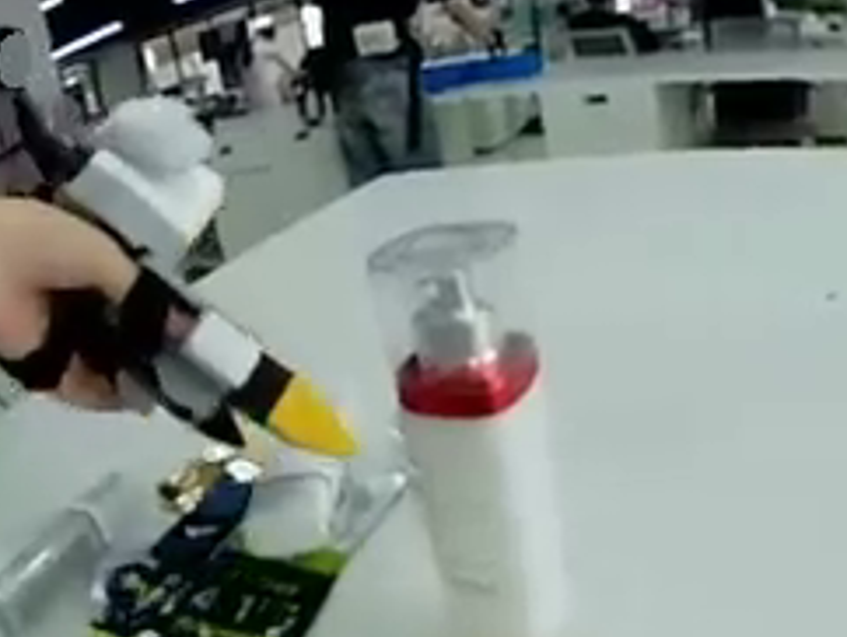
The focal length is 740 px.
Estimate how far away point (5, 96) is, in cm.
272.0
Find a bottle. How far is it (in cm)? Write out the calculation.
Location: (467, 362)
Edges: (410, 466), (547, 439)
Span in the image = √((547 − 410)² + (466 − 439)²) = 140 px
True span ≈ 4.3 cm
Depth = focal length × true span ÷ span in the image = 740 × 4.3 ÷ 140 = 22.7 cm
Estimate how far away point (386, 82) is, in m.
2.286
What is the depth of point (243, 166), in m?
2.841
